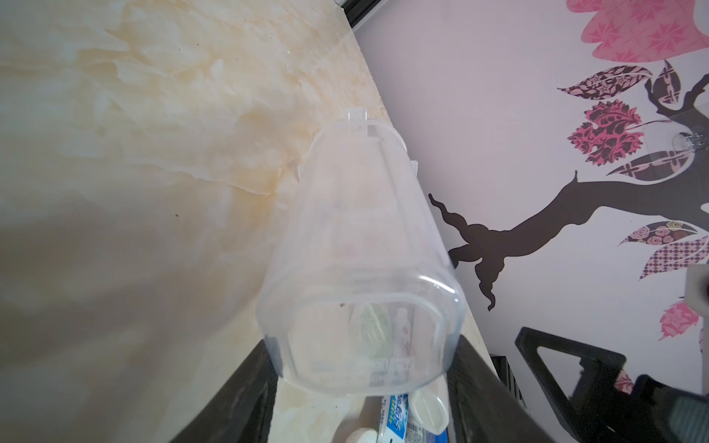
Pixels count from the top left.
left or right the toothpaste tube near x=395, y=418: right
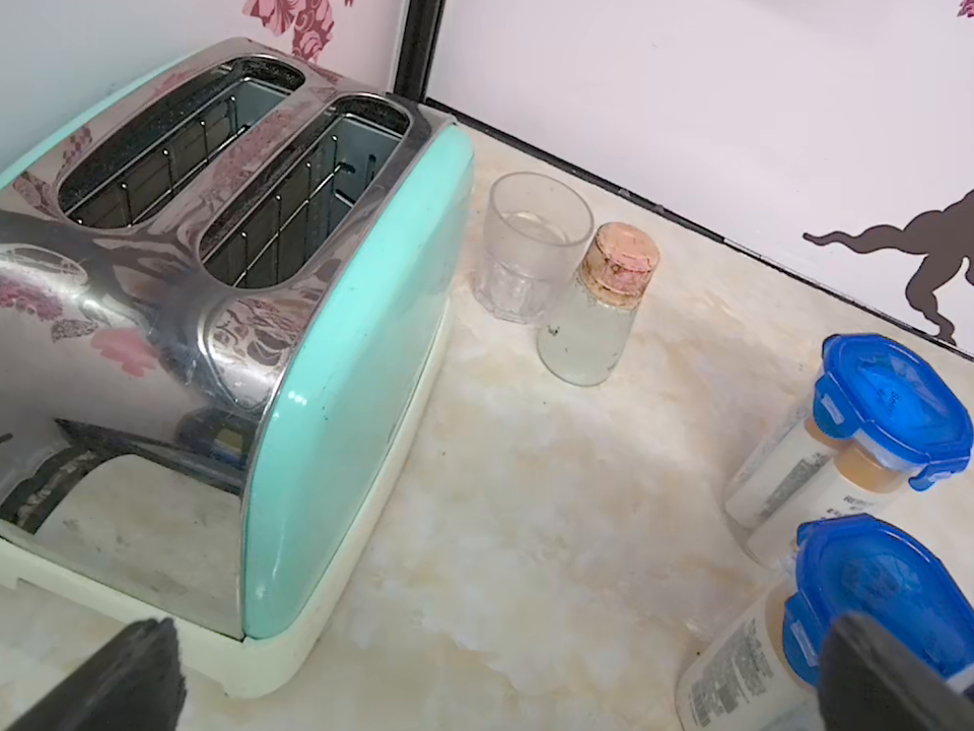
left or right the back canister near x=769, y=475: right
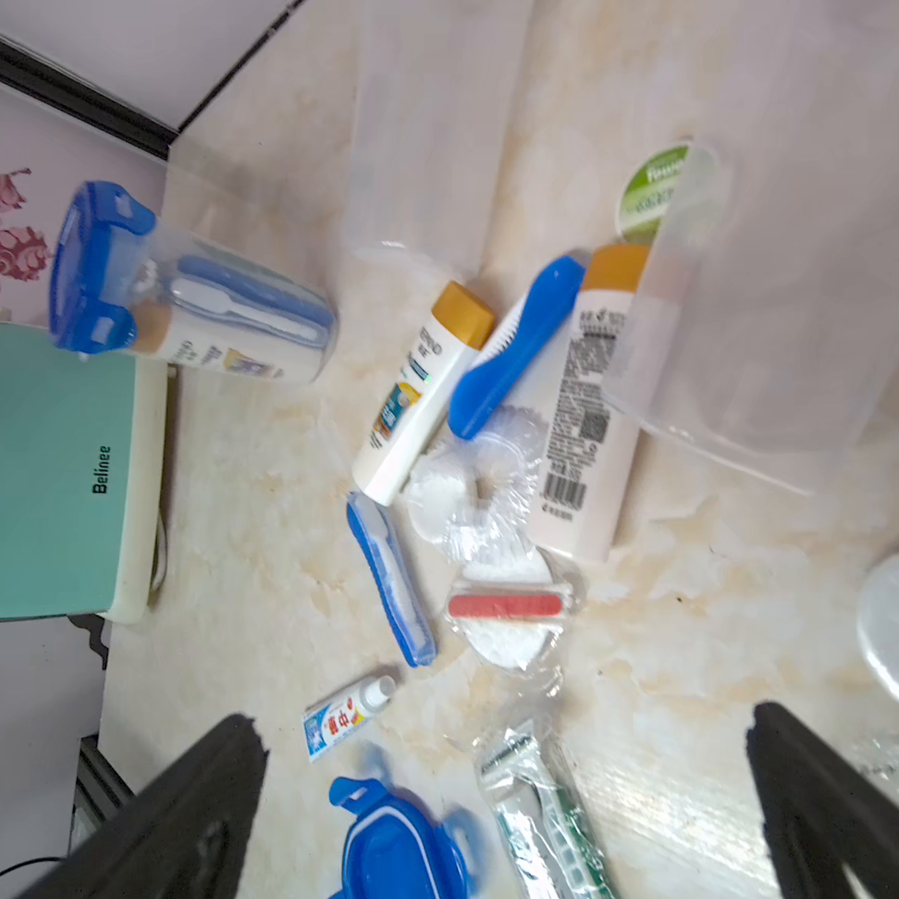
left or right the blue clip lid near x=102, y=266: left
